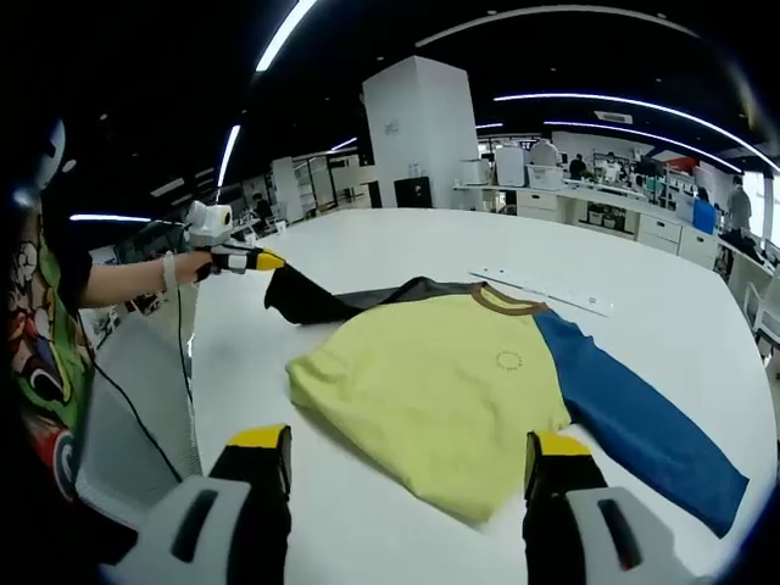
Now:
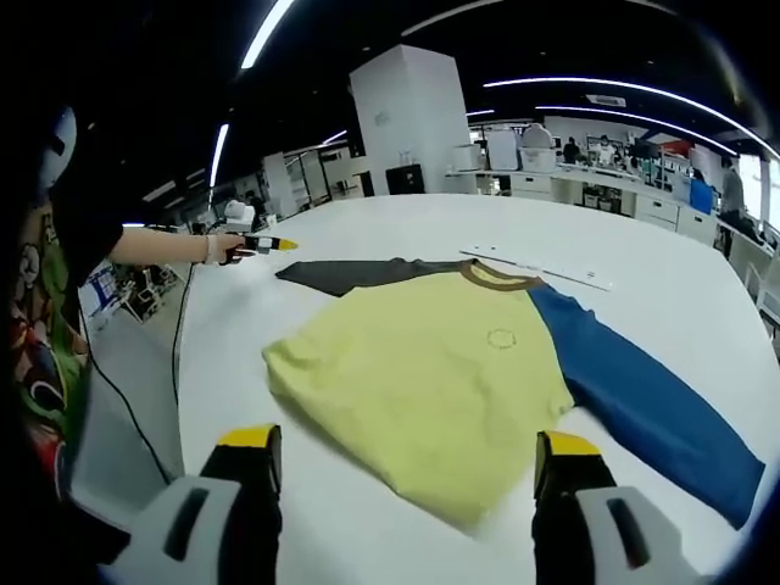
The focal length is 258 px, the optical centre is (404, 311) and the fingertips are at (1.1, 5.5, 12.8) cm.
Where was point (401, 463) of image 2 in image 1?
[419, 470]
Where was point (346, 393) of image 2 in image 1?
[367, 405]
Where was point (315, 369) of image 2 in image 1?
[339, 384]
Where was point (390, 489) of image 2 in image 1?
[409, 492]
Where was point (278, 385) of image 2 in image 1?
[302, 397]
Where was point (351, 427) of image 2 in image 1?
[372, 436]
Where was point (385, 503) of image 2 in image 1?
[402, 504]
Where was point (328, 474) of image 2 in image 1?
[351, 479]
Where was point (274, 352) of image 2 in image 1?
[299, 366]
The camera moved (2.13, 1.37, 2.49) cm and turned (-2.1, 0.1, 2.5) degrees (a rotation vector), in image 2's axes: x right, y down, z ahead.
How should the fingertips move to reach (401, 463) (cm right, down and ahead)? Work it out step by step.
Same point in image 1: (419, 470)
Lens distortion: too large to triangulate
Estimated depth: about 16.9 cm
Right of the camera: about -0.2 cm
Down from the camera: about 11.5 cm
Offset = (right, down, depth) - fingertips = (-0.2, 11.5, 16.9) - (1.1, 5.5, 12.8) = (-1.3, 6.0, 4.1) cm
Between the fingers? no
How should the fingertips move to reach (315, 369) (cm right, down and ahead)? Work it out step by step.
Same point in image 1: (339, 384)
Lens distortion: too large to triangulate
Estimated depth: about 24.2 cm
Right of the camera: about -8.9 cm
Down from the camera: about 5.9 cm
Offset = (right, down, depth) - fingertips = (-8.9, 5.9, 24.2) - (1.1, 5.5, 12.8) = (-10.0, 0.4, 11.4) cm
Between the fingers? no
